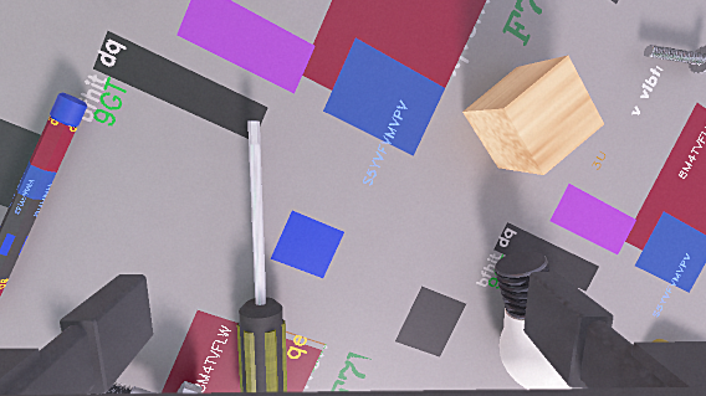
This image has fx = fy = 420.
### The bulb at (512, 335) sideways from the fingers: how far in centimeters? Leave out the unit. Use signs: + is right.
+8.8

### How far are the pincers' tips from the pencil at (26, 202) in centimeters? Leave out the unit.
13.9

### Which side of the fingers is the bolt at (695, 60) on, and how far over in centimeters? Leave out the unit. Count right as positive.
+19.0

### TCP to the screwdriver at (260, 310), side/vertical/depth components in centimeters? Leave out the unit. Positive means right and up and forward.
[-3.6, -3.4, +6.3]

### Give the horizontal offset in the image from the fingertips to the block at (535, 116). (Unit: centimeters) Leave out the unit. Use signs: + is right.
+8.4

